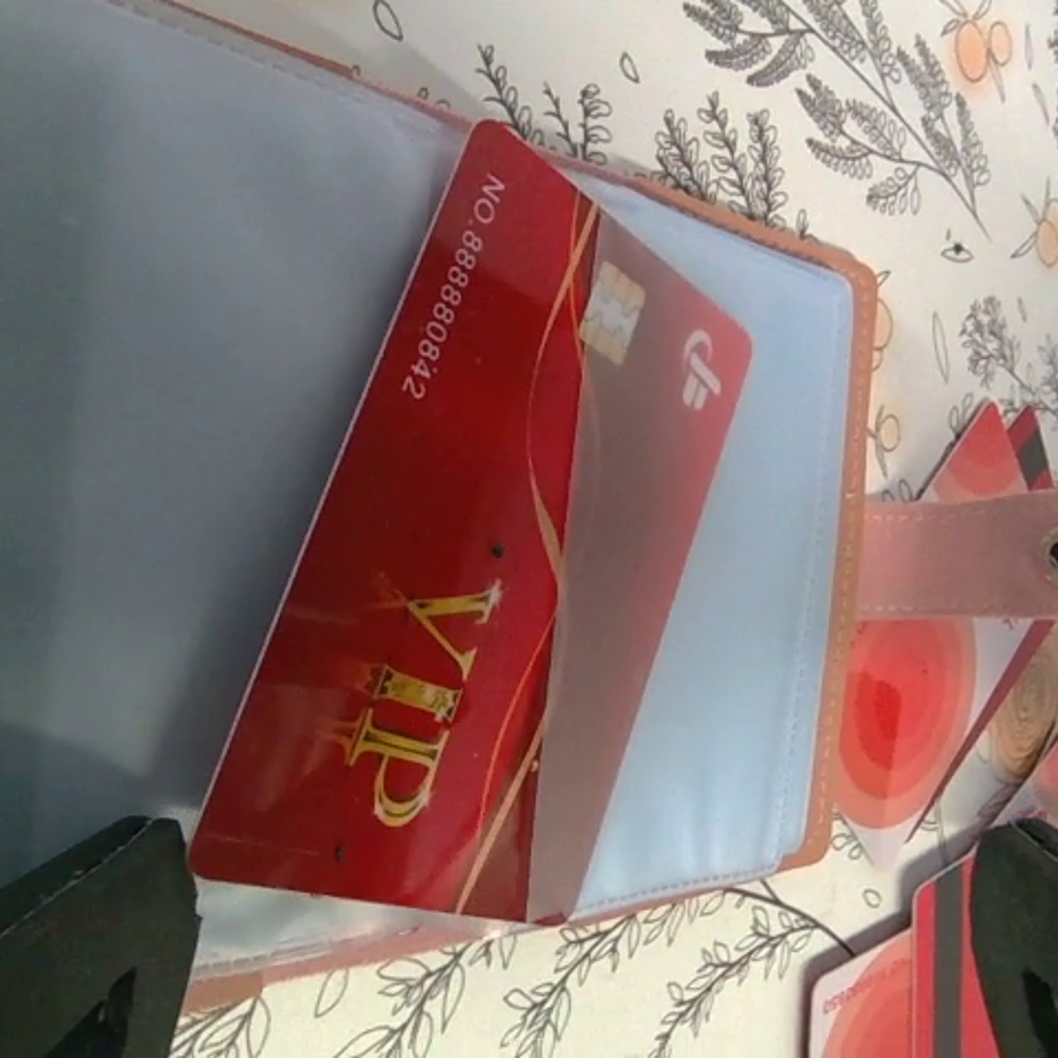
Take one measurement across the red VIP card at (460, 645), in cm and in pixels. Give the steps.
Actual size ~ 8.5 cm
Endpoints: (361, 898), (623, 234)
Apparent size = sqrt((623 - 361)**2 + (898 - 234)**2) = 714 px
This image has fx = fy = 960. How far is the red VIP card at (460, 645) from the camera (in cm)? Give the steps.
Distance from the camera = focal length * actual size / apparent size = 960 * 8.5 / 714 = 11.4 cm
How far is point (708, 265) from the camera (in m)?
0.133
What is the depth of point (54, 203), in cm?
8.6
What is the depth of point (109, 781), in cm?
9.5
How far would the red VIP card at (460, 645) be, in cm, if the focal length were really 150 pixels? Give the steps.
Distance from the camera = focal length * actual size / apparent size = 150 * 8.5 / 714 = 1.8 cm
